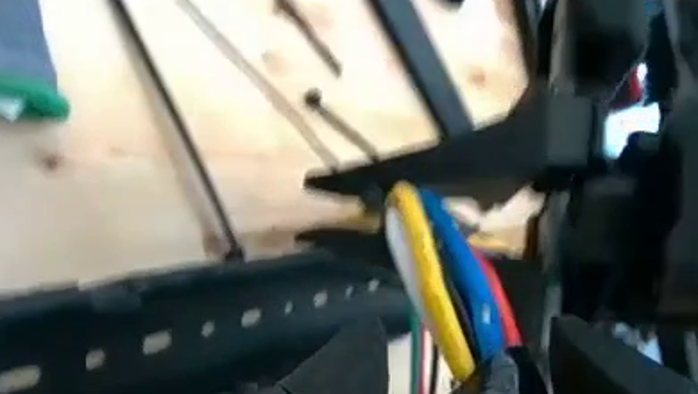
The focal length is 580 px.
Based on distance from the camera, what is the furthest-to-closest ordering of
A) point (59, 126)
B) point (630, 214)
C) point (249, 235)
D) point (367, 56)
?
point (367, 56), point (249, 235), point (59, 126), point (630, 214)

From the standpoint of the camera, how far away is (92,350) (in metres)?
0.211

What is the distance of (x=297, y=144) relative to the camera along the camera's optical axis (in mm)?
331

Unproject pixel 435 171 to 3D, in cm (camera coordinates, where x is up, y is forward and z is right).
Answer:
(0.8, 17.7, 2.7)

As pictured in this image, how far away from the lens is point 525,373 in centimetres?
9.0

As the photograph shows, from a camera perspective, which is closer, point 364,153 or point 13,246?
point 13,246

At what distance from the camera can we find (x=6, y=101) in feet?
0.665

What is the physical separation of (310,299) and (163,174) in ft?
0.317

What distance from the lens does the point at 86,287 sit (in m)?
0.218

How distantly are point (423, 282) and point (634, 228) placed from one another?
0.089m

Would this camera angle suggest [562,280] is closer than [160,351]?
Yes

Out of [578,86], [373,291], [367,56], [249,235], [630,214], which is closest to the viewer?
[630,214]

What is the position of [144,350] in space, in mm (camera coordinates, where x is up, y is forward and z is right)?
(-59, 227, -77)

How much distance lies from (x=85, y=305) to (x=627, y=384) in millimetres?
192

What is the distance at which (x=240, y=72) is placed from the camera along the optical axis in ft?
1.010

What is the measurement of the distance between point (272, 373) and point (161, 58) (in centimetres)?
15.0

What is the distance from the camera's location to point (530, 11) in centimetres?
72.1

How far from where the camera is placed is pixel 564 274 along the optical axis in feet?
0.550

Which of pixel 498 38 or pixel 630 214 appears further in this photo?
pixel 498 38

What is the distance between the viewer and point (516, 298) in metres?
0.170

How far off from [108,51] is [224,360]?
13.6 cm

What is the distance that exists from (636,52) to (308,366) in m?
0.151

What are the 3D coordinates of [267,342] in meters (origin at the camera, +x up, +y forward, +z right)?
(-0.069, 0.274, -0.038)
